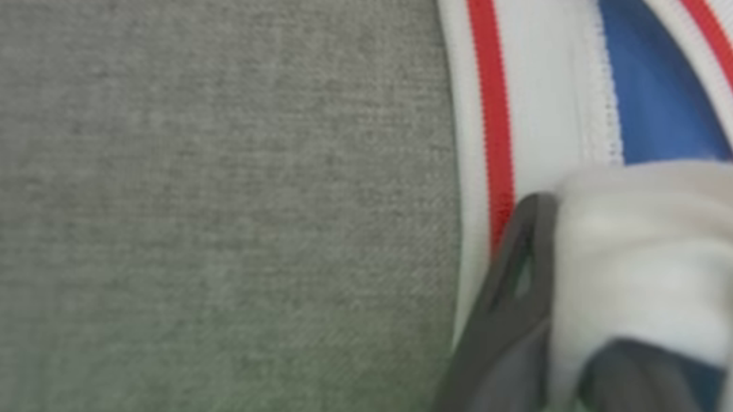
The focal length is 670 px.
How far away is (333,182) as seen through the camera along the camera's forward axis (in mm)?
100

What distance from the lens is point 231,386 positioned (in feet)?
0.31

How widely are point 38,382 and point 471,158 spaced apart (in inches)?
2.49

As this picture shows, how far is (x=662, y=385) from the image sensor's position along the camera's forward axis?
0.213 ft

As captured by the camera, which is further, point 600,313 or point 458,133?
point 458,133

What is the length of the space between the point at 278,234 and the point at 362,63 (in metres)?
0.03

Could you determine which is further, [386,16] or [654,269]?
[386,16]

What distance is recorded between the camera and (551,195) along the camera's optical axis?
0.309 ft

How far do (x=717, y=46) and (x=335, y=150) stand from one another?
0.06 meters

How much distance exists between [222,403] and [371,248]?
2.8 cm

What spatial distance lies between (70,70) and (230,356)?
0.05m

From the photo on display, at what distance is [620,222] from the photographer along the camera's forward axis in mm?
84

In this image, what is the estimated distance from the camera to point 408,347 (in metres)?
0.10

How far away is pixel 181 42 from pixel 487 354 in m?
0.07

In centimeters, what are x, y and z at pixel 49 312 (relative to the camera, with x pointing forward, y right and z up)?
(9.8, -4.0, -1.4)

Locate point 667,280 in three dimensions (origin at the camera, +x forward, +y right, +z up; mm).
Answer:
(74, 35, -9)

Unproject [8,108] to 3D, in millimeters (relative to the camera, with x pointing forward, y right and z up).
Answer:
(105, -48, 14)

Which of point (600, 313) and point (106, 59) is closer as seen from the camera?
point (600, 313)

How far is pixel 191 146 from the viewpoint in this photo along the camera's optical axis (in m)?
0.10

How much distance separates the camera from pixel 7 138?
0.340ft

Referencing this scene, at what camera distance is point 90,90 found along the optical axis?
10.5cm
